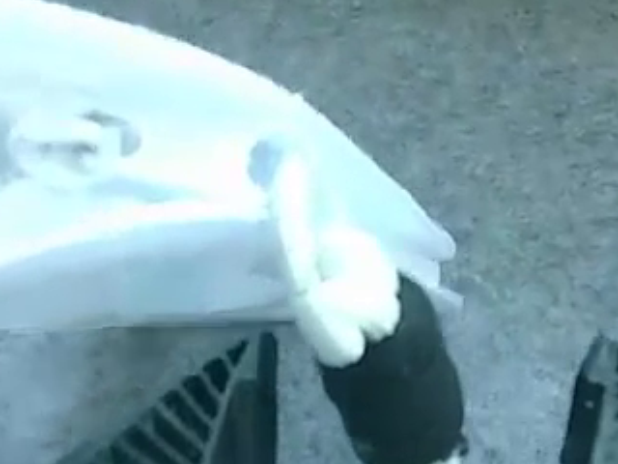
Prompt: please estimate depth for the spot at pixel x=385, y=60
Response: 36.1 centimeters

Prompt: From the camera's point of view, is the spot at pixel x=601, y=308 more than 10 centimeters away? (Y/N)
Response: Y

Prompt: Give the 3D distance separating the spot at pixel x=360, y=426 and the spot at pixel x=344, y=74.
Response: 26.0 centimeters

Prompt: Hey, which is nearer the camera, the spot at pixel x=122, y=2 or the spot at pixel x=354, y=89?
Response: the spot at pixel x=354, y=89

